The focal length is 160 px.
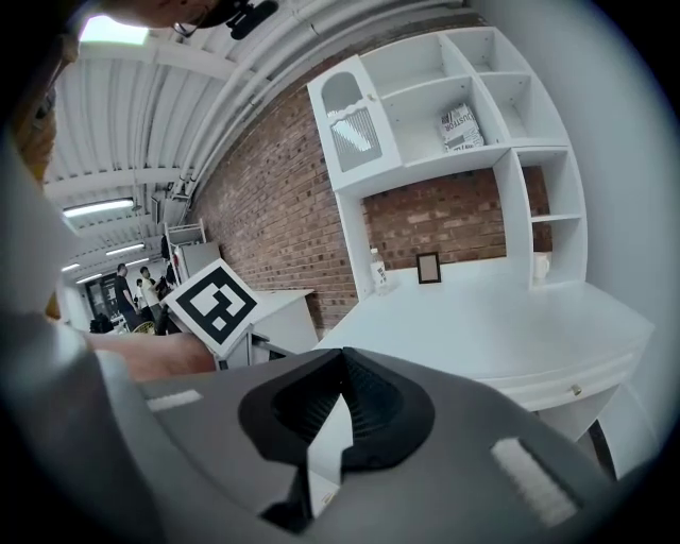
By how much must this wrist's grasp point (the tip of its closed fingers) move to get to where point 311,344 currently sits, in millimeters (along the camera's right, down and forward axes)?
(-221, 557, 1061)

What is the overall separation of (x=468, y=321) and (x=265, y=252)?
157.5 cm

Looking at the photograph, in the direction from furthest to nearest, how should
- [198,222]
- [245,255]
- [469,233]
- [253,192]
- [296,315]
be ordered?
1. [198,222]
2. [245,255]
3. [253,192]
4. [296,315]
5. [469,233]

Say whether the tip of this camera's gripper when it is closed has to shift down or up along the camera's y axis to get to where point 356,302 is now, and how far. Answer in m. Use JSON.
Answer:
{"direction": "down", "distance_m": 0.193}

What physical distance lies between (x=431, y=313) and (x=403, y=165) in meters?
0.514

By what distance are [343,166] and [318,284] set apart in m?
0.857

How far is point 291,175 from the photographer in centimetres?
108.9

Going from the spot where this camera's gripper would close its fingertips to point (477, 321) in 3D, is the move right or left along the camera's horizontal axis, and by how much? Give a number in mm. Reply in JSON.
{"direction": "right", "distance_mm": 387}

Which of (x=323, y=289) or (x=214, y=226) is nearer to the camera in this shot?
(x=323, y=289)

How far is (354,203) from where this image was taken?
2.522 feet

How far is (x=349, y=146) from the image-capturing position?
54.9cm

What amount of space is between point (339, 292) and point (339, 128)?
0.975 m

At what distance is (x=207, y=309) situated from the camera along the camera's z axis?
10.5 centimetres

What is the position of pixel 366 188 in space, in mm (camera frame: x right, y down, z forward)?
(114, -357, 679)

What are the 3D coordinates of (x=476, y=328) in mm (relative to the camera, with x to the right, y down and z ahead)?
(354, 162, 327)

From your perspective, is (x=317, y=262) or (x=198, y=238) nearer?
(x=317, y=262)

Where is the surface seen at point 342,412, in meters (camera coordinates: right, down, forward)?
(0.003, 0.273, 0.237)

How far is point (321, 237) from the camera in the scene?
1103 millimetres

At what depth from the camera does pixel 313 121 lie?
0.884 meters

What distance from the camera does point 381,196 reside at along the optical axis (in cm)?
82.5

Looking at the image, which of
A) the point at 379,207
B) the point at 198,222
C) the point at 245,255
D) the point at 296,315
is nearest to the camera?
the point at 379,207

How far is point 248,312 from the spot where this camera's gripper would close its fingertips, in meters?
0.081

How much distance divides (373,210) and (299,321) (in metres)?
0.883

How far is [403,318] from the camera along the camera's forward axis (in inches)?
19.49

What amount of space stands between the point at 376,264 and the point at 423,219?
1.168ft

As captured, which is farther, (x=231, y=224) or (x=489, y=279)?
(x=231, y=224)

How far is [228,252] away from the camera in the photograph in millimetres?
1875
